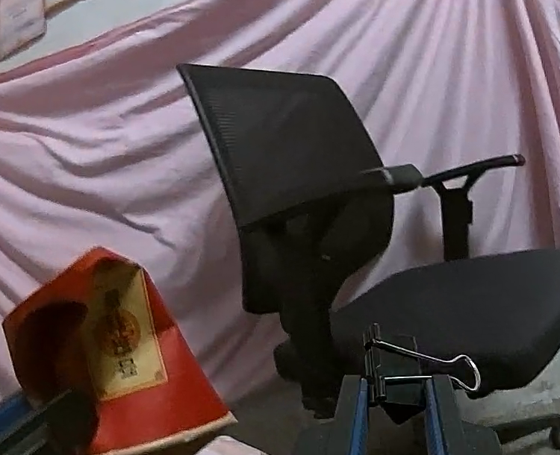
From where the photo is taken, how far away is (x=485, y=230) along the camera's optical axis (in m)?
1.019

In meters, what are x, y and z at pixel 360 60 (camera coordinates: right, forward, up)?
(0.174, 1.031, 0.399)

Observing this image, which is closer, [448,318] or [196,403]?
[196,403]

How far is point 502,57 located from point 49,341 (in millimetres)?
1140

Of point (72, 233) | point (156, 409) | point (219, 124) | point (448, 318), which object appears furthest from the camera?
point (72, 233)

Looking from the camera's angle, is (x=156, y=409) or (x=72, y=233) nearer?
(x=156, y=409)

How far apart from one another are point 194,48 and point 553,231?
0.969 meters

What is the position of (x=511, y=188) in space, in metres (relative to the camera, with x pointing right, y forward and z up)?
(0.553, 1.007, 0.104)

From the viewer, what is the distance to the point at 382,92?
103.9 cm

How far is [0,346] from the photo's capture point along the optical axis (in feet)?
3.636

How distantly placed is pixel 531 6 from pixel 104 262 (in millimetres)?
1130

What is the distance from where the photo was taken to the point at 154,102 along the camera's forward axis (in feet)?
3.552

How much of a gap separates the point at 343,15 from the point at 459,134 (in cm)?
41.2

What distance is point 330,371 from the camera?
549 millimetres

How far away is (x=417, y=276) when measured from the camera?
845 mm

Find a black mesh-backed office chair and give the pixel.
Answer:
(364, 250)

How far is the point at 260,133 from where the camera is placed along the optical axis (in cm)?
76.4

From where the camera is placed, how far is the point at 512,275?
665 mm
